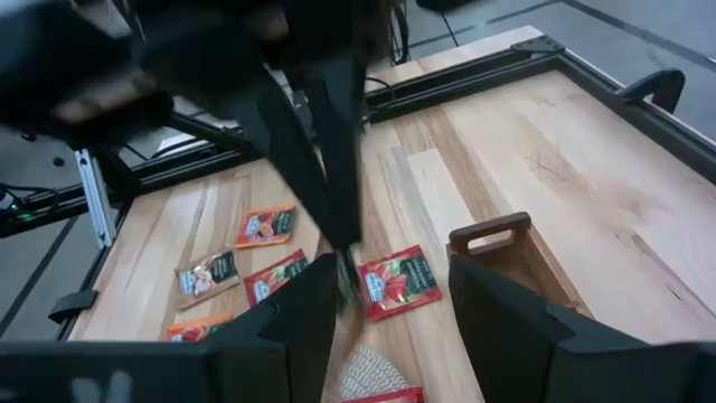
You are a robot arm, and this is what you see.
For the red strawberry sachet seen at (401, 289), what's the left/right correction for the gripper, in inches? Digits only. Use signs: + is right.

+1.2

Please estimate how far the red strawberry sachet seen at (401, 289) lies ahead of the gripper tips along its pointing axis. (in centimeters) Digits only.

20.8

